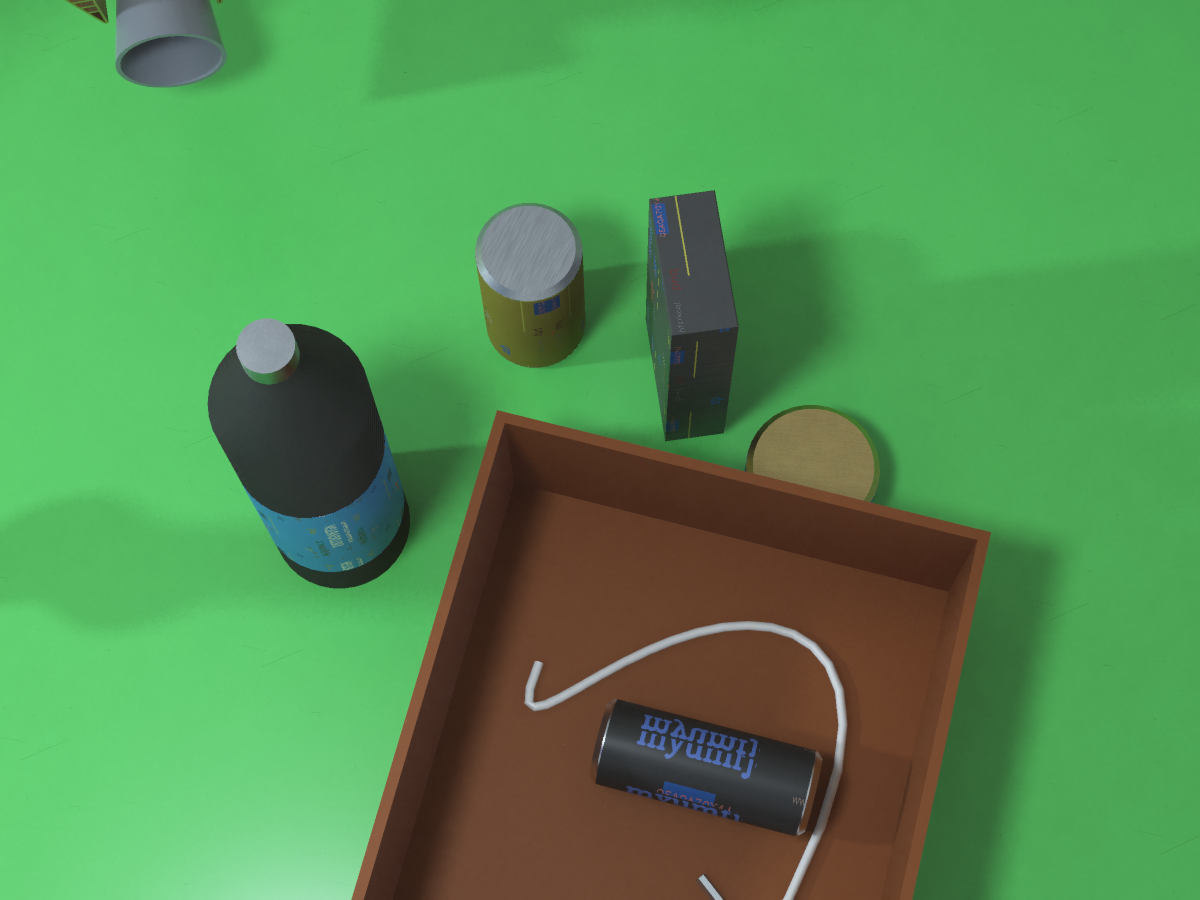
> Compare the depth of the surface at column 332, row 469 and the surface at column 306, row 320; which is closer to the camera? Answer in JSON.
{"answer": "surface at column 332, row 469"}
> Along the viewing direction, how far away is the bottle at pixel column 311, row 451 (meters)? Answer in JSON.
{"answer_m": 1.13}
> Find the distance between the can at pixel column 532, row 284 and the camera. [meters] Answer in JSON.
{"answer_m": 1.29}
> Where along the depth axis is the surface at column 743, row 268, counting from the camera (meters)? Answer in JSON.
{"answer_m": 1.42}
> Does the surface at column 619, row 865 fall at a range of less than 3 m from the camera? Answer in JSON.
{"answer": true}
